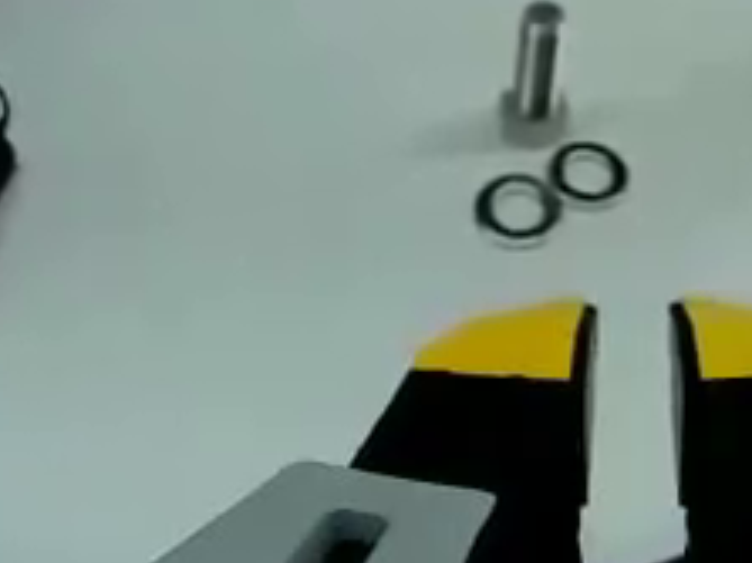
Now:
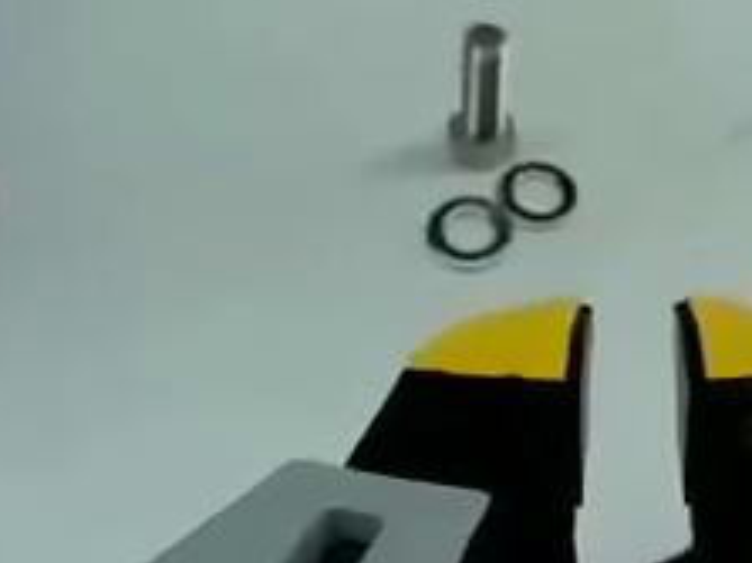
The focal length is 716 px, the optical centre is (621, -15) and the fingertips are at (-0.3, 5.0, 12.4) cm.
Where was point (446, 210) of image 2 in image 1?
[495, 188]
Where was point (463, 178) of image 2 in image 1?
[513, 156]
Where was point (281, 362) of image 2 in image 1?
[319, 338]
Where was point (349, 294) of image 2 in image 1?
[391, 271]
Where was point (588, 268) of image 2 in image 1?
[636, 254]
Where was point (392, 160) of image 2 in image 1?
[438, 139]
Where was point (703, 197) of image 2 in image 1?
out of view
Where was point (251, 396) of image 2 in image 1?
[286, 371]
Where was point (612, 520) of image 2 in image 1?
[616, 520]
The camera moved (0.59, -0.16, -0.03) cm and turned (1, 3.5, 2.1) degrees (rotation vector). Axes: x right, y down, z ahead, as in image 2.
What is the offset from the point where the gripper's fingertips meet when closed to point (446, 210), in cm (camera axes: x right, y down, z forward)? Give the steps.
In image 1: (495, 188)
Lens distortion: too large to triangulate
Depth by eye ≈ 28.9 cm
Right of the camera ≈ -7.5 cm
Down from the camera ≈ 9.6 cm
From the fingertips = (right, down, depth) - fingertips = (-7.5, 9.6, 28.9) - (-0.3, 5.0, 12.4) = (-7.2, 4.6, 16.5) cm
Between the fingers? no
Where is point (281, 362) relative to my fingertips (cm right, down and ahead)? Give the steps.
In image 1: (319, 338)
Lens distortion: too large to triangulate
Depth by eye ≈ 21.6 cm
Right of the camera ≈ -12.6 cm
Down from the camera ≈ 13.9 cm
From the fingertips = (right, down, depth) - fingertips = (-12.6, 13.9, 21.6) - (-0.3, 5.0, 12.4) = (-12.3, 8.9, 9.2) cm
Between the fingers? no
